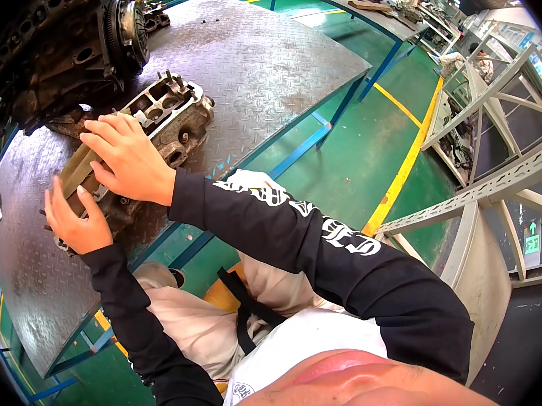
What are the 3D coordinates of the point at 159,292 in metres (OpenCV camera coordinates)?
(-0.224, 0.182, 0.347)

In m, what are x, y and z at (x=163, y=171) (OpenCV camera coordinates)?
(-0.143, -0.041, 0.251)

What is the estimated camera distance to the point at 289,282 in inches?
15.41

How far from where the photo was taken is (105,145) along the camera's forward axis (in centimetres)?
19.3

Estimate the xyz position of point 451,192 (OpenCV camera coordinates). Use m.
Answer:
(1.632, -0.092, 1.358)

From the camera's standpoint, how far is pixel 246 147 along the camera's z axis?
1.455ft

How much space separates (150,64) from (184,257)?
2.465 feet

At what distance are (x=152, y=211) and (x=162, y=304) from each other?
0.192 metres

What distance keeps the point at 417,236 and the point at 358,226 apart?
20.60 inches

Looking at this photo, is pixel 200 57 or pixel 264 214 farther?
pixel 200 57

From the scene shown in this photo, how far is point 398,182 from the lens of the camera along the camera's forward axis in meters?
1.273

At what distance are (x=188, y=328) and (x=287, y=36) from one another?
941 millimetres

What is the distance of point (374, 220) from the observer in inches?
46.34

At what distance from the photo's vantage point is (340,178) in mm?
1217

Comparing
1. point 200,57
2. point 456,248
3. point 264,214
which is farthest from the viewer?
point 200,57

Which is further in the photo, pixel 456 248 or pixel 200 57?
pixel 200 57

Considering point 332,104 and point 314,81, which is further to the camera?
point 332,104

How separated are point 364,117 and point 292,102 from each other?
1.212 m

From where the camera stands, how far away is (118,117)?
20.8 centimetres

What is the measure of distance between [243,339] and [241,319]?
55mm

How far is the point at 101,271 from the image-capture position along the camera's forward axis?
21.1 cm

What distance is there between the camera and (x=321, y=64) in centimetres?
56.2

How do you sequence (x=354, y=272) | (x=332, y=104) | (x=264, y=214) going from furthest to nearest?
(x=332, y=104) → (x=264, y=214) → (x=354, y=272)
